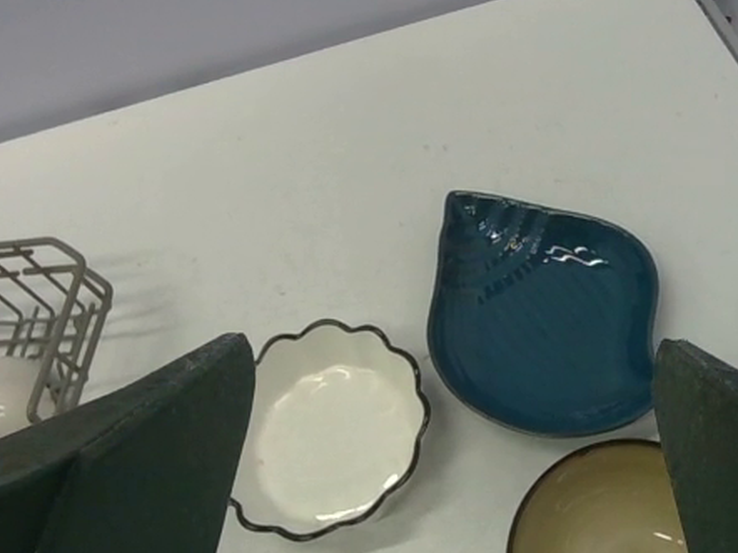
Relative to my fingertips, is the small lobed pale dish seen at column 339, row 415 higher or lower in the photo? Lower.
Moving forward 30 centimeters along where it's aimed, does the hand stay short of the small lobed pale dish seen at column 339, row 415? No.
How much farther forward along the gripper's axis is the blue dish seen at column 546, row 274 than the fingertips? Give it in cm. 24.0
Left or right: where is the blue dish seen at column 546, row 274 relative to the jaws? right
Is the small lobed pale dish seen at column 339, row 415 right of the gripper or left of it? left
